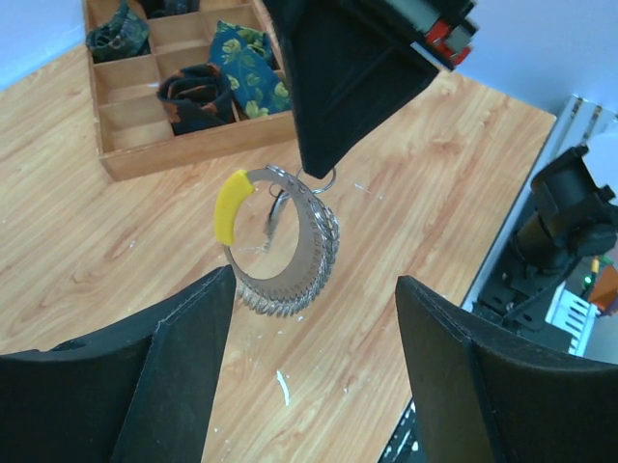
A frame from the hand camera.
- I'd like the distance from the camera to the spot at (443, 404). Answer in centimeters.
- Roughly 9.3 centimeters.
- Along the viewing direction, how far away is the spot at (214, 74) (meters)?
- Roughly 0.492 meters.
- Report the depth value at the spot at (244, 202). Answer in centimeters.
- Roughly 47.9 centimeters.
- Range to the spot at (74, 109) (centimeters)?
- Roughly 54.5 centimeters.
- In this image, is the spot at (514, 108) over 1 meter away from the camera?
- No.
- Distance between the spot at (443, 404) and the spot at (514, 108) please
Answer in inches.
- Roughly 24.0 inches.
